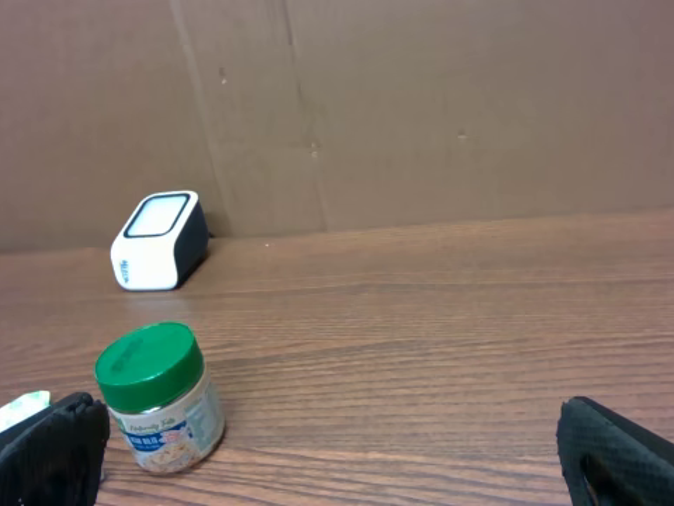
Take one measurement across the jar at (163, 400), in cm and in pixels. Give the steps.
Physical size ≈ 9.9 cm
Opposite edges: (134, 332), (190, 464)
Apparent size = √((190 − 134)² + (464 − 332)²) = 143 px
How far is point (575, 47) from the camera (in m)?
0.502
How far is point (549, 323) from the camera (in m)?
0.396
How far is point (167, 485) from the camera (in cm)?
30.6
